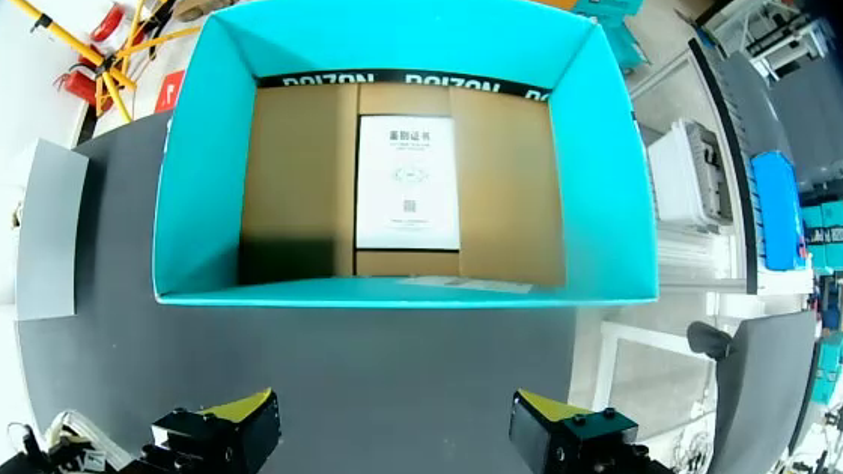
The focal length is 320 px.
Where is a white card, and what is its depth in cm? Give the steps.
Pixel: (407, 182)
Edge pixels: (357, 183), (456, 183)
Size in the image = 456 - 357 = 99 px
True size ~ 11.3 cm
Depth = focal length * true size / size in the image = 320 * 11.3 / 99 = 36.5 cm
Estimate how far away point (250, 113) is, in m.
0.33
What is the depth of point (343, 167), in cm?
34.6
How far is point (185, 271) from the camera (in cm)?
23.1
